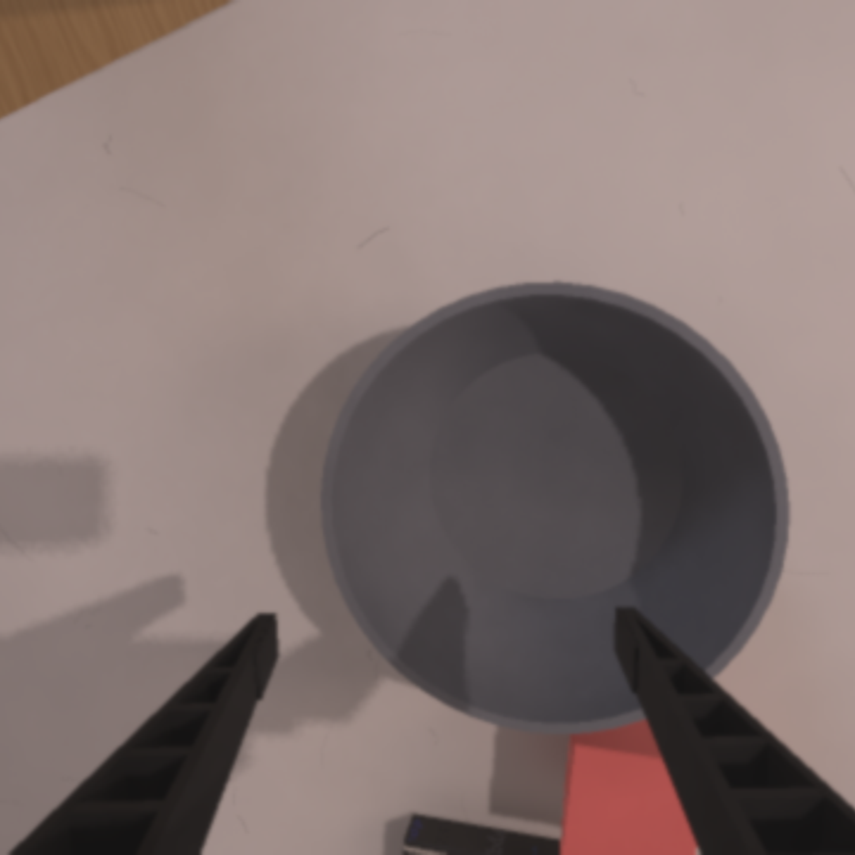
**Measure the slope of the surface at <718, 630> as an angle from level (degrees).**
79

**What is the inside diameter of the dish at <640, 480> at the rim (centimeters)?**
11.7

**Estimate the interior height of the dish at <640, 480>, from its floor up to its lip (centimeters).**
4.6

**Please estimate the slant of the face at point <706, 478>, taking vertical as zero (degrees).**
31

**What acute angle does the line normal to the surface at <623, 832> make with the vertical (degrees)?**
0

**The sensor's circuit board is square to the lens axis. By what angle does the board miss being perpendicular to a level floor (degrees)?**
75

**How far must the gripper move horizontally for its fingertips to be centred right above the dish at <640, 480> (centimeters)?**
2.5

